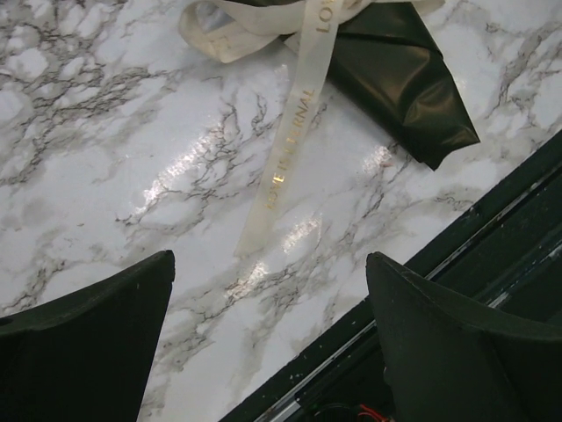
I'm trying to tell which is farther from the camera, the point at (x=32, y=154) or the point at (x=154, y=406).

the point at (x=154, y=406)

Under 6 cm from the camera, the point at (x=90, y=307)?

no

does the point at (x=241, y=82) exceed 57 cm in distance from the camera

no

how far is it the point at (x=241, y=82) to the point at (x=154, y=406)
[centimetres]

33.1 cm

In this picture, how far from the camera is the point at (x=120, y=258)? [centimetres]

31.9 cm

Is the point at (x=103, y=221) more than 10 cm from where the picture was taken?

yes

What's the depth of the point at (x=103, y=172) in this frame? [centimetres]

30.4 cm

What is the distance between the point at (x=103, y=172) and the point at (x=103, y=221), measured point to point? [centimetres]

4.5 cm

